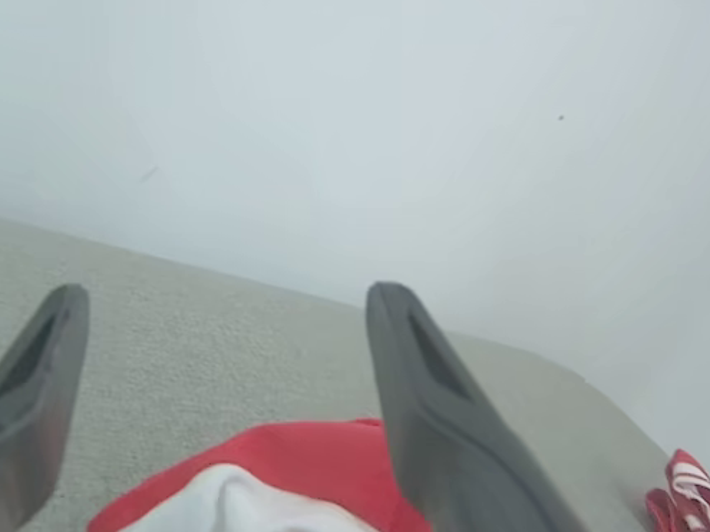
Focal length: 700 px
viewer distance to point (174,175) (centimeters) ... 59
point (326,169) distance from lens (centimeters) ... 66
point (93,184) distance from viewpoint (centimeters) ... 56
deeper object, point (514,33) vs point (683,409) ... point (683,409)
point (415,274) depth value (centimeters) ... 77
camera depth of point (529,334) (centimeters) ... 91
